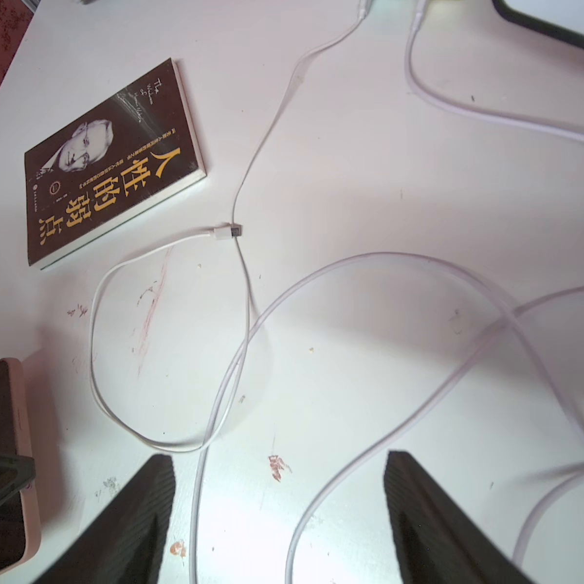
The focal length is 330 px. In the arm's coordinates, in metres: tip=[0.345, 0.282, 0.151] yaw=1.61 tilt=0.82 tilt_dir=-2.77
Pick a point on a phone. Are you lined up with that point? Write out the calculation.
Phone: pixel (3, 540)
Spot straight below the gripper: (345, 431)
Error right in the image: about -0.250 m
Error up in the image: about -0.076 m
Image right, in the arm's axes = (cos(yaw), sin(yaw)) = (cos(1.61), sin(1.61)) = (-0.039, 0.999)
Image up, in the arm's axes = (-sin(yaw), cos(yaw)) = (-0.999, -0.039)
Move = error right * image right + error up * image up = -0.250 * (-0.039, 0.999) + (-0.076) * (-0.999, -0.039) = (0.086, -0.247) m
Target = tip + move = (0.345, 0.282) + (0.086, -0.247) = (0.431, 0.035) m
Distance to move = sqrt(0.086^2 + (-0.247)^2) = 0.262 m
Lined up (within 0.02 m)? 0.262 >= 0.02, so no
